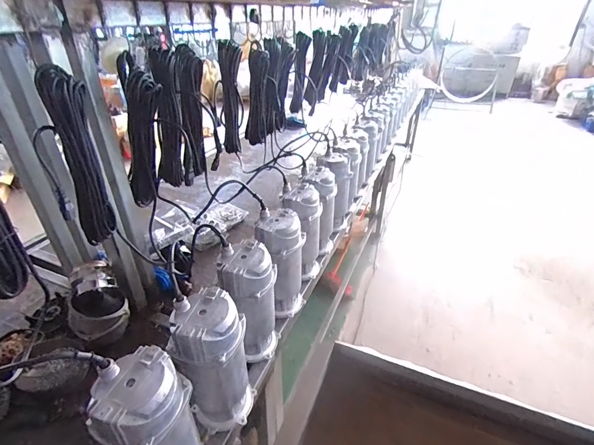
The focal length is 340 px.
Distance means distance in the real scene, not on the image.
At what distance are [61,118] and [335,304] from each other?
5.353 feet

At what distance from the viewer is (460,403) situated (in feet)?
2.933

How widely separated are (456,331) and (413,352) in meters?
0.346

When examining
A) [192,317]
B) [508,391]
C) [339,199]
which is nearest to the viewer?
[192,317]

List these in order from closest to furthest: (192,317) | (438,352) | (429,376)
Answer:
(192,317) → (429,376) → (438,352)

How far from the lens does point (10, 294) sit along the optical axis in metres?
0.575

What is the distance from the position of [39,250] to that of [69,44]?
94.5cm

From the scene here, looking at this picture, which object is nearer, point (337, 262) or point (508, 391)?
point (508, 391)

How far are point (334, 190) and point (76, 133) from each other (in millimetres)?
752

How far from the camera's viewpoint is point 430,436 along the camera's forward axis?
35.87 inches

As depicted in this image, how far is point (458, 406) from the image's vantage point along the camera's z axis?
2.938 feet

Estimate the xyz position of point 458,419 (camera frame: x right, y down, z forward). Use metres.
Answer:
(0.419, 0.515, 0.894)

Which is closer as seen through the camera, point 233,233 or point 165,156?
point 165,156

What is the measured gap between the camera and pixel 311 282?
3.694 feet

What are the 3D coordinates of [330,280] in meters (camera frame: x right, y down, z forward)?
(0.220, 0.391, 2.259)

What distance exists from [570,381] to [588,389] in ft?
0.291

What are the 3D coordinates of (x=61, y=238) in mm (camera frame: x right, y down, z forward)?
(-698, 46, 972)

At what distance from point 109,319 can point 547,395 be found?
1.929 meters

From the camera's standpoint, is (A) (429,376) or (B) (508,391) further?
(B) (508,391)

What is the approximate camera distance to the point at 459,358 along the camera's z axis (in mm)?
1811

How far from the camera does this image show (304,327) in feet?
6.967

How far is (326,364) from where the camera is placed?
34.50 inches

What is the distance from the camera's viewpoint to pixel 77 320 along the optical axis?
797mm
